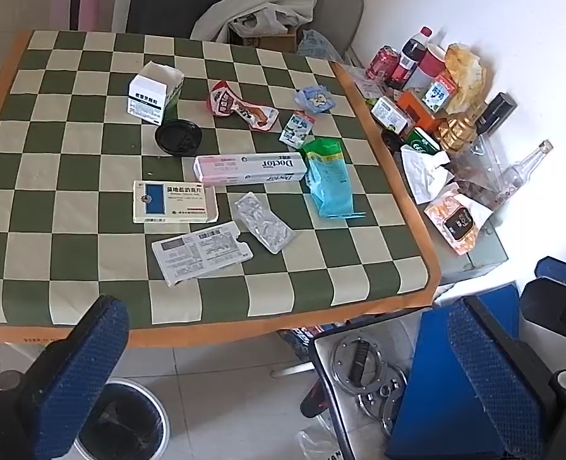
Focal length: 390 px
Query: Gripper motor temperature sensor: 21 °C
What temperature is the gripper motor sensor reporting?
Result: The gripper motor sensor is reporting 21 °C.
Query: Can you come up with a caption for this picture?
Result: Assorted packages and boxes lie scattered on a table beside a cluttered side surface.
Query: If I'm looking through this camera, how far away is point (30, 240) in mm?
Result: 503
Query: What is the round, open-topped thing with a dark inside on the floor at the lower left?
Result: A trash bin
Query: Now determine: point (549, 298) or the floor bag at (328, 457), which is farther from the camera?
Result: floor bag at (328, 457)
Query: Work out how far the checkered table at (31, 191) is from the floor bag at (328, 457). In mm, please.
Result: 1119
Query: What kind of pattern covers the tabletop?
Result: It has a checkered pattern of dark green and cream squares.
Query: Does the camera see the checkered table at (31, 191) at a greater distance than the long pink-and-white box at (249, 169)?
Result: No
